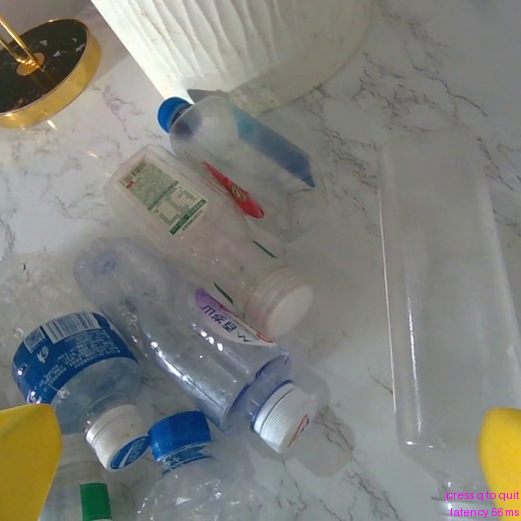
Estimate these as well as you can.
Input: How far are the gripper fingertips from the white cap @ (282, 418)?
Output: 12.2 cm.
